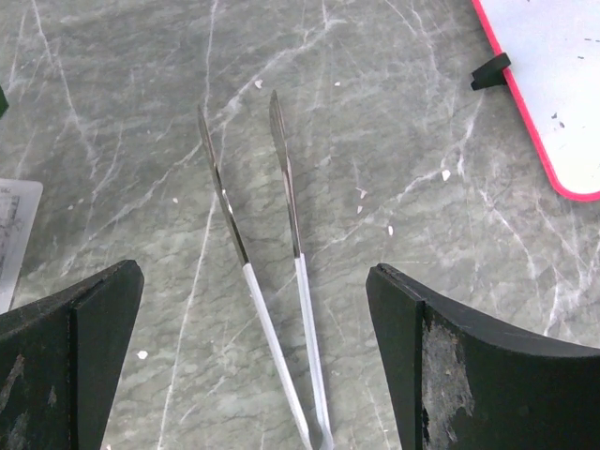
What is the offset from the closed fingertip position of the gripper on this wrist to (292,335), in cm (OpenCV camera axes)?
(1.0, 6.9, 17.4)

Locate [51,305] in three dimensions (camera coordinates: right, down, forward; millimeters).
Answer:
(-65, 21, 100)

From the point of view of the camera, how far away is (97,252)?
33.3 centimetres

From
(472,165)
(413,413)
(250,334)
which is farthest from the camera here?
(472,165)

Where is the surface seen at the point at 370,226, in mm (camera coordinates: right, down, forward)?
(60, 1, 355)

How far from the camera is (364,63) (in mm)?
407

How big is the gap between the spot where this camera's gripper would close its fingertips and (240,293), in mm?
189

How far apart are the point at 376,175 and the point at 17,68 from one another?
1.213 feet

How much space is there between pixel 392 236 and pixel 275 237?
0.100 m

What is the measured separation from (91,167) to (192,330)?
0.579 feet

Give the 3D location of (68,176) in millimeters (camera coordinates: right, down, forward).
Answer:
(-210, -44, 352)

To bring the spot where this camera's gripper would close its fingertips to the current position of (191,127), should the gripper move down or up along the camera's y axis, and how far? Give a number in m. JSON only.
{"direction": "up", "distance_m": 0.109}

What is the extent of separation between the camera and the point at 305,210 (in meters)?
0.356

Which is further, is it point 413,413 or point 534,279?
point 534,279

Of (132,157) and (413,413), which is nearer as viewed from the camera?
(413,413)

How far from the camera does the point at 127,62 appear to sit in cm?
39.3

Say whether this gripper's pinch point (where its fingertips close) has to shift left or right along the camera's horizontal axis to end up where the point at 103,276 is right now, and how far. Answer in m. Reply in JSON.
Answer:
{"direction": "left", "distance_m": 0.047}

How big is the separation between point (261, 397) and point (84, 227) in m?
0.205

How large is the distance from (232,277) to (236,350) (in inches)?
2.30

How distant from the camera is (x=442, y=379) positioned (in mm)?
87

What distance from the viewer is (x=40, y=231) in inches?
13.20

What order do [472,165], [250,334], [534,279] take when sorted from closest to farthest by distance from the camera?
1. [250,334]
2. [534,279]
3. [472,165]

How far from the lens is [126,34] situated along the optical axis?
0.404 m

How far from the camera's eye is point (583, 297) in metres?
0.346

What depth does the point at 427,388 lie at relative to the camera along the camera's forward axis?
0.315ft

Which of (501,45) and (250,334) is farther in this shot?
(501,45)

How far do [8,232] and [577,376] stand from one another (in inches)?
15.84
